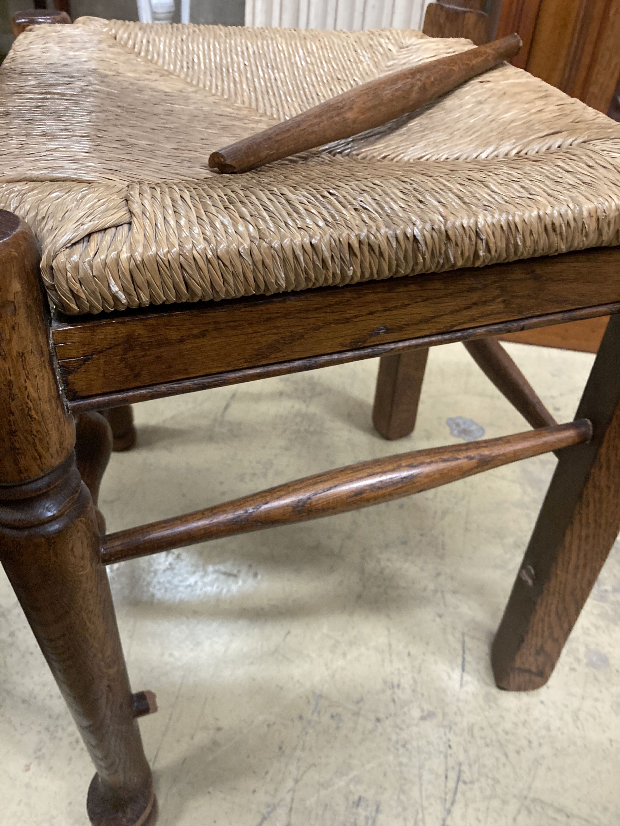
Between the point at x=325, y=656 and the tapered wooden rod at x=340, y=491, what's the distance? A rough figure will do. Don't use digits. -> two hundred fifty-six millimetres
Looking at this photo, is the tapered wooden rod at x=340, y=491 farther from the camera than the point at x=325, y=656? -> nope
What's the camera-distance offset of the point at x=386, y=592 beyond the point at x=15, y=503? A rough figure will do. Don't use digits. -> three hundred sixty-one millimetres
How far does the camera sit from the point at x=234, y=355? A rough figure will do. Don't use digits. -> five hundred thirty-three millimetres
